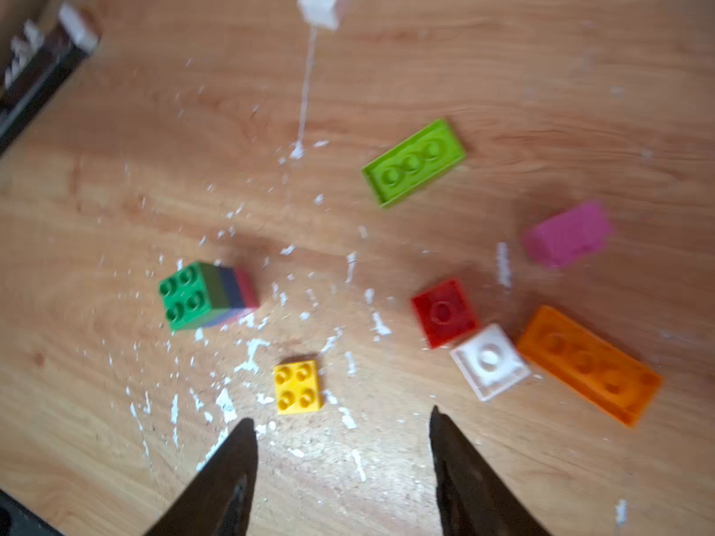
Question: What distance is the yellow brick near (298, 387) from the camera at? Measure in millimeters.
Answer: 213 mm.

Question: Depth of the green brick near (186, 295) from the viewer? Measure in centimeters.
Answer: 18 cm.

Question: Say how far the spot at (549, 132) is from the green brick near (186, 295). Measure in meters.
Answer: 0.26 m.

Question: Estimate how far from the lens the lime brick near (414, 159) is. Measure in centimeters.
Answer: 21 cm.

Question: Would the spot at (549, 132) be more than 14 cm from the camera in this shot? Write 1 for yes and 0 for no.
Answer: 1

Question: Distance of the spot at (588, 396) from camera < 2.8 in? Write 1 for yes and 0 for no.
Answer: 0

